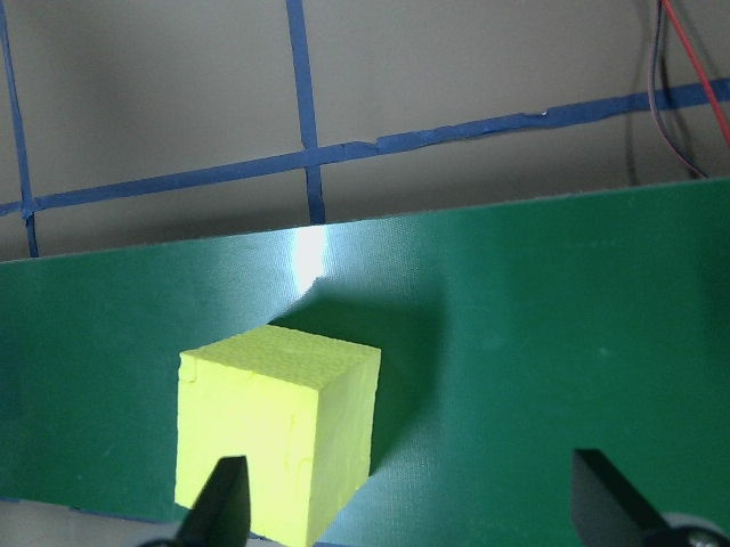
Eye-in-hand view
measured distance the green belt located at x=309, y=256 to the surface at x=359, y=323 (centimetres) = 3.8
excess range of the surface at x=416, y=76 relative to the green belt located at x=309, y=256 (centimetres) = 4.2
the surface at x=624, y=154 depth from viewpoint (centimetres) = 25.0
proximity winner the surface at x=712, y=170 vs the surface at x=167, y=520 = surface at x=712, y=170
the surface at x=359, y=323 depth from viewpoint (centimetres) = 23.4
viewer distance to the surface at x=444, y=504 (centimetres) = 22.8
